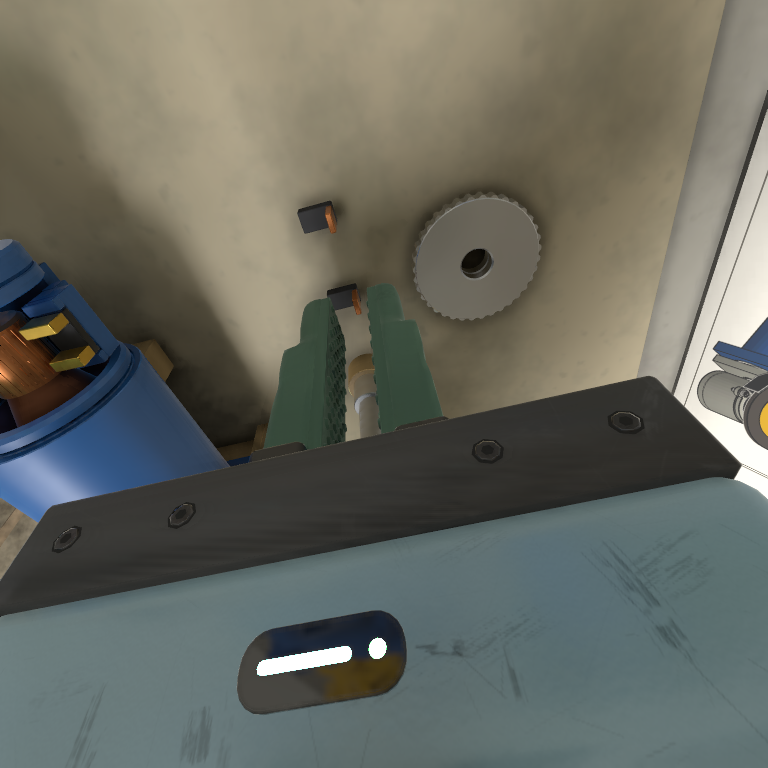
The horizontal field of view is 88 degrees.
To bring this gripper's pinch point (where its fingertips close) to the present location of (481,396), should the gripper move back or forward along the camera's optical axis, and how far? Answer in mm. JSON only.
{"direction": "forward", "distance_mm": 66}

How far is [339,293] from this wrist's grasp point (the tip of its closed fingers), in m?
0.020

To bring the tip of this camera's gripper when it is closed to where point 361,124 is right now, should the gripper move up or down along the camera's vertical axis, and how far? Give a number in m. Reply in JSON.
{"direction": "up", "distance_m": 0.061}

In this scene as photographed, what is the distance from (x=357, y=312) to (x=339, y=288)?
15 millimetres

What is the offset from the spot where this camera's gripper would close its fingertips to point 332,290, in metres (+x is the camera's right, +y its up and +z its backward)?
(-0.011, 0.013, -0.017)

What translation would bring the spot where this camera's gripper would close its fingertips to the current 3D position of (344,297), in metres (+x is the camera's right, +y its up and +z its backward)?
(-0.006, 0.010, -0.016)

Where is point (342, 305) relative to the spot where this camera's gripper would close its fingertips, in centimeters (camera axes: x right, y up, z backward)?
(-0.7, 0.7, -1.9)

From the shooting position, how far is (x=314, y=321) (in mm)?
131

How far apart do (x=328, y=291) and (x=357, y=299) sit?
0.056 feet

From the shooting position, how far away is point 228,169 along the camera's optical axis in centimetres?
13.8

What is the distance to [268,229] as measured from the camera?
15.1 cm

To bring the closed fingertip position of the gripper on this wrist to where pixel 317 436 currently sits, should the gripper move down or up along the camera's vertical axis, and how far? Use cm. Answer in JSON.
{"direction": "down", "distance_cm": 3.8}

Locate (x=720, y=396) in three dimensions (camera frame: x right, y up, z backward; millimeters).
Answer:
(183, -7, -214)

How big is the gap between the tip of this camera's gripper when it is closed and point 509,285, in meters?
0.066

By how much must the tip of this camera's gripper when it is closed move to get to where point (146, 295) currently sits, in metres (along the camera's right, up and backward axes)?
(-0.088, 0.011, -0.014)

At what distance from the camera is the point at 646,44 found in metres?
0.125

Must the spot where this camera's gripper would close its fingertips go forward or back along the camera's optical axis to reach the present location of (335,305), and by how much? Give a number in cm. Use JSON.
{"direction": "forward", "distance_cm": 1.8}

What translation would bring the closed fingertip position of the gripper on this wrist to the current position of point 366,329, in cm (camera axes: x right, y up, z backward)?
(0.3, -0.1, -3.3)

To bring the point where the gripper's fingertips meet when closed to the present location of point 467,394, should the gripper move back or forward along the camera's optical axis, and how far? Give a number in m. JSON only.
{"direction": "forward", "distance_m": 0.064}
